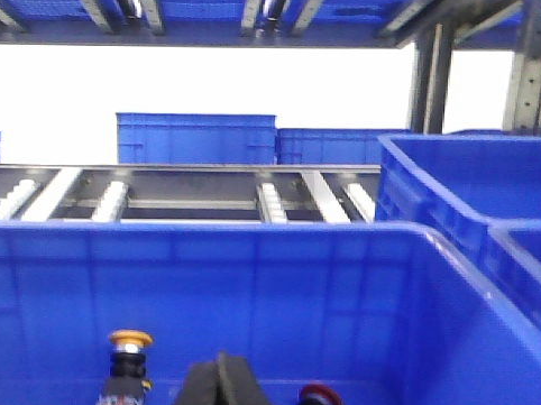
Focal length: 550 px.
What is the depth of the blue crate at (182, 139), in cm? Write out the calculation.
Physical size ≈ 31.2 cm
Opposite edges: (118, 138), (274, 138)
Apparent size = 274 - 118 = 156 px
Depth = focal length * physical size / apparent size = 550 * 31.2 / 156 = 110.0 cm
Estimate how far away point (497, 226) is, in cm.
42.4
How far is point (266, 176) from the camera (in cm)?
91.0
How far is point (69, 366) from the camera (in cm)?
47.6
